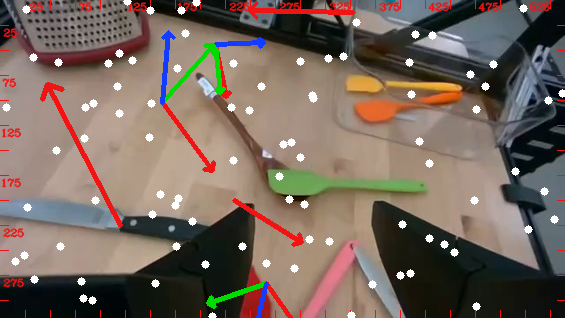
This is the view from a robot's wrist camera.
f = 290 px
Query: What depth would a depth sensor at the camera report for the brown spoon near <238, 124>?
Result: 13.9 inches
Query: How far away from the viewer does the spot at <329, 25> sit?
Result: 19.5 inches
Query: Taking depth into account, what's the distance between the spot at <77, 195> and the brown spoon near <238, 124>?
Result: 7.3 inches
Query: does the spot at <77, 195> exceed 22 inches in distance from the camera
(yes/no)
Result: no
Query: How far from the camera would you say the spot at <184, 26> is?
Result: 18.0 inches
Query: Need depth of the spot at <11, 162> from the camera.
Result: 11.5 inches
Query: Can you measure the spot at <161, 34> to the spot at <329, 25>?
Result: 10.9 inches
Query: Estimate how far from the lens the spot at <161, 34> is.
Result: 17.2 inches
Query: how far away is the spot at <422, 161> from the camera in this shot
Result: 15.5 inches
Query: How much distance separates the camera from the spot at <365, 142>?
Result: 15.5 inches
